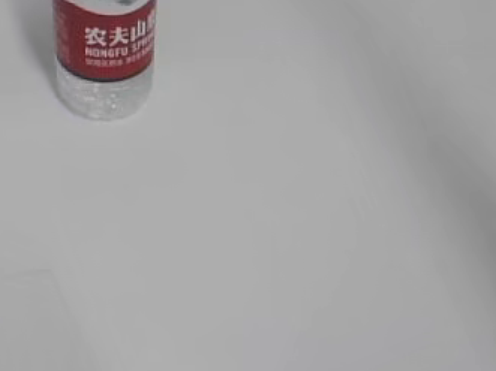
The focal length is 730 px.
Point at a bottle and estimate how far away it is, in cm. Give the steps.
Pixel: (104, 32)
Edge pixels: (53, 27), (155, 27)
Size in pixels = 155 - 53 = 102 px
Real size ≈ 6.1 cm
Depth = focal length × real size / size in pixels = 730 × 6.1 / 102 = 43.7 cm
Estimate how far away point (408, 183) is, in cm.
45.4
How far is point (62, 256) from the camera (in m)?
0.415
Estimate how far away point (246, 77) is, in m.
0.507
